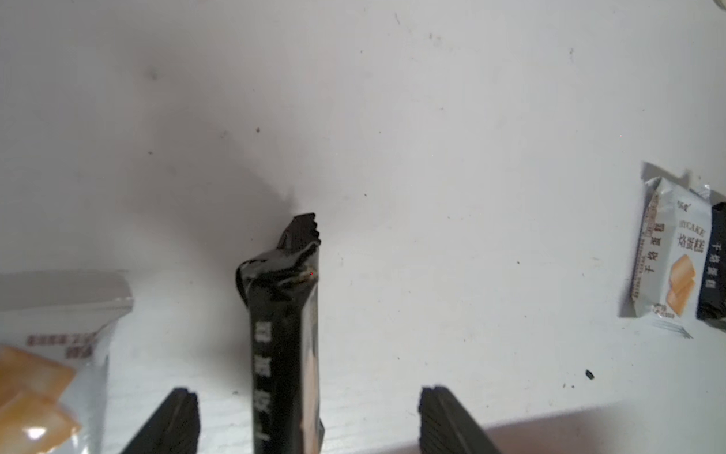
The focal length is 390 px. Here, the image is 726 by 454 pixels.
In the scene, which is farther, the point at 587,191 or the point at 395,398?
the point at 587,191

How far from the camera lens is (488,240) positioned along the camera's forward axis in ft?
0.64

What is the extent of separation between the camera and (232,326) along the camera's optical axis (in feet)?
0.45

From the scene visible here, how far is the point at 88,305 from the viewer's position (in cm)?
10.7

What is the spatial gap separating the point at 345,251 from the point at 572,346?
15.1 centimetres

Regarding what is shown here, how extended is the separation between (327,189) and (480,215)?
8.0 cm

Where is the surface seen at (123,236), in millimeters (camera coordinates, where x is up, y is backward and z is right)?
(-3, -113, -75)

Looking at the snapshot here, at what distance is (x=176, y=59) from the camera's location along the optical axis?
0.11m

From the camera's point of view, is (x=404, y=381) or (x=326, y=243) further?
(x=404, y=381)

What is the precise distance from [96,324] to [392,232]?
0.357 feet

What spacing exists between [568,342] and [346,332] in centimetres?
13.8

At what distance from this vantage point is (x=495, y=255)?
0.647ft

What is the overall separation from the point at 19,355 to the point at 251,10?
0.383 feet

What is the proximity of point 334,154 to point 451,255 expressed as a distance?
7.2 centimetres

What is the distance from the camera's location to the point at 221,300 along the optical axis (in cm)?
13.3

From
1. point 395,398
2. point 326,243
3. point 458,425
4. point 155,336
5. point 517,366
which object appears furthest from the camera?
point 517,366

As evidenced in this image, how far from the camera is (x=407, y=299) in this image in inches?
6.83

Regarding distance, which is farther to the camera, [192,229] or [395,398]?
[395,398]

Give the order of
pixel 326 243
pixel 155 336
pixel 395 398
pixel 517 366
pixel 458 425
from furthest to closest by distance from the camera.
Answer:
pixel 517 366
pixel 395 398
pixel 326 243
pixel 155 336
pixel 458 425

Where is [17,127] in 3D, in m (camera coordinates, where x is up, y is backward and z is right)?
(0.026, -0.095, -0.097)

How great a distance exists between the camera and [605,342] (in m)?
0.25

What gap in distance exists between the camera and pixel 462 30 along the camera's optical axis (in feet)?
0.56

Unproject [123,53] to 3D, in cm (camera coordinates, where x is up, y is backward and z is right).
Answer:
(5.0, -10.6, -7.4)
